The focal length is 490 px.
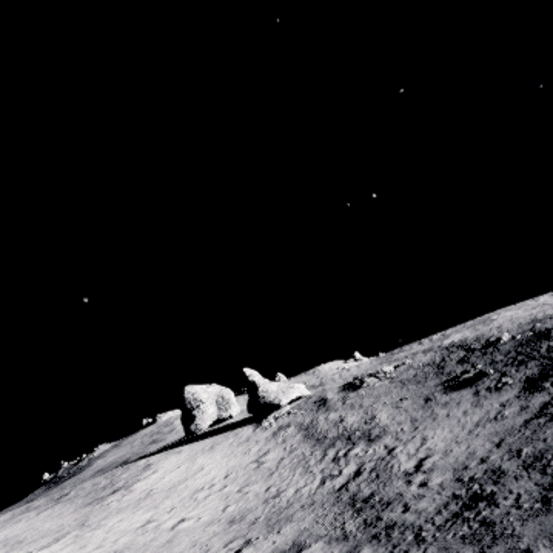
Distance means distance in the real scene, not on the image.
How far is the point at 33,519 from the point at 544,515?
4146cm

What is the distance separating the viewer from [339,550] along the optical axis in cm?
1440

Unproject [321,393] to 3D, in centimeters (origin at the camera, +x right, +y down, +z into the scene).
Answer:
(498, 1340, 5323)

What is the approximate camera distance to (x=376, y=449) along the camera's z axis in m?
29.8

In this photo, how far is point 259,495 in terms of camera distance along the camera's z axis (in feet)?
96.3

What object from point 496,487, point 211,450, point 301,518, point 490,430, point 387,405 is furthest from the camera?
point 211,450

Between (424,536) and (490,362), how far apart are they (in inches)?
1102

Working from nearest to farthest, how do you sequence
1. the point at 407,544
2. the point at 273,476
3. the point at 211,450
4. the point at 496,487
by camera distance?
1. the point at 407,544
2. the point at 496,487
3. the point at 273,476
4. the point at 211,450

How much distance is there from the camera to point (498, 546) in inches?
378

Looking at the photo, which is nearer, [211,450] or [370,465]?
[370,465]

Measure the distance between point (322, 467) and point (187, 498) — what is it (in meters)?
10.4

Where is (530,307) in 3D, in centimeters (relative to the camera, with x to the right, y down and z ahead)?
(2812, 391, 5434)

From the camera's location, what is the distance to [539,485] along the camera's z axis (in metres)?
12.9

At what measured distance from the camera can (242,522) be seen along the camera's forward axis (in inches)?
963

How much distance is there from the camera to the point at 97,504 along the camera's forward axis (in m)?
37.9

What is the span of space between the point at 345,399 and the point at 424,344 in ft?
66.7

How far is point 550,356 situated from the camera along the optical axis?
32.0 m

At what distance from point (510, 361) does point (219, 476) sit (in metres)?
23.7

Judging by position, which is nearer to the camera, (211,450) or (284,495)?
(284,495)

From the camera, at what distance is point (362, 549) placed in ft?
44.6

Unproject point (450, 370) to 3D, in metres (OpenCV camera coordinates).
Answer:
(14.72, 8.25, 40.68)

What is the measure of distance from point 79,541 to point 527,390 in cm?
2900

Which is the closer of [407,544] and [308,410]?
[407,544]
